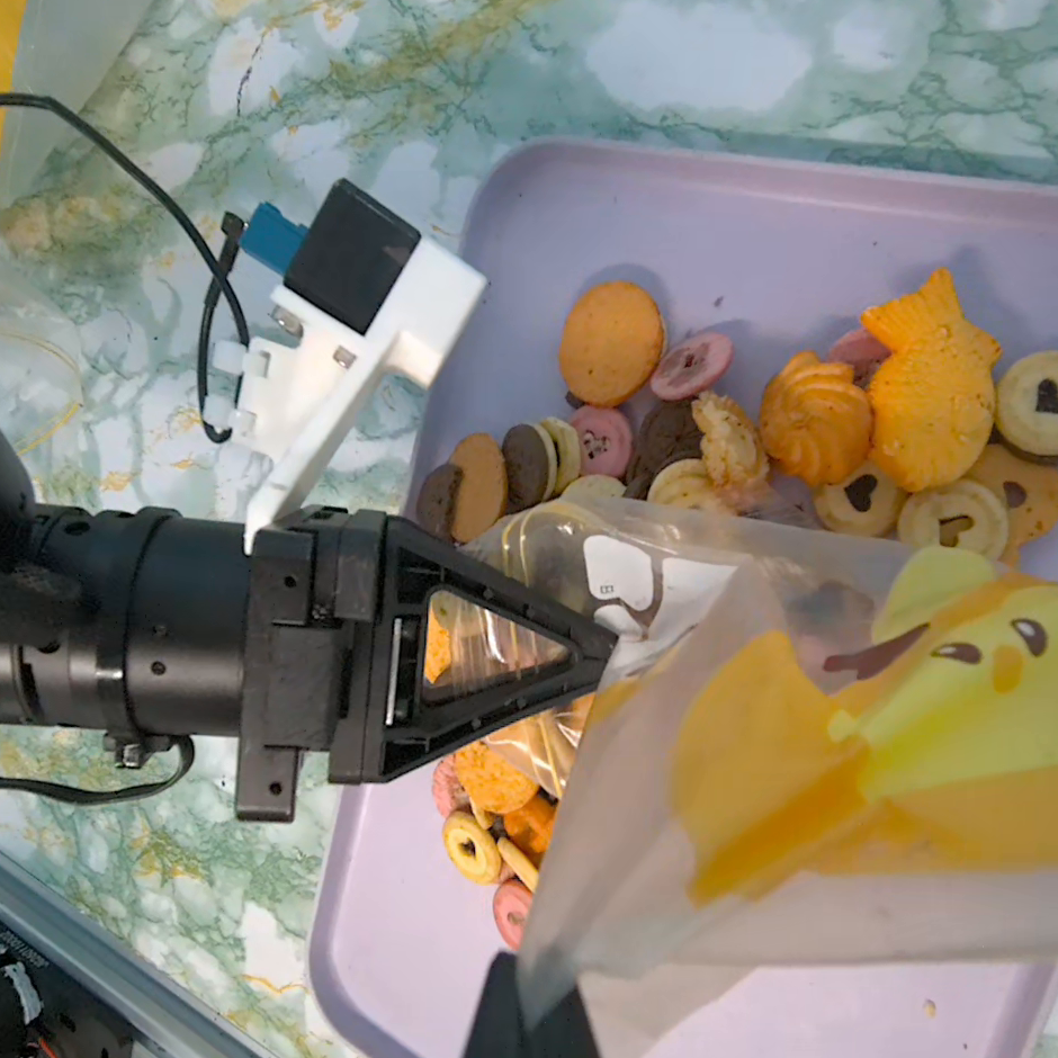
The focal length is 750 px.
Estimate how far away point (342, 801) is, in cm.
34.2
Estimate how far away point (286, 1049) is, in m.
0.375
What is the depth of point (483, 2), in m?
0.317
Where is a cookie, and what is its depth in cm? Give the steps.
Pixel: (844, 420)
Edges: (762, 401), (870, 441)
Apparent size = √((870 - 762)² + (441 - 401)²) = 115 px
True size ≈ 3.5 cm
Depth = focal length × true size / apparent size = 750 × 3.5 / 115 = 22.8 cm
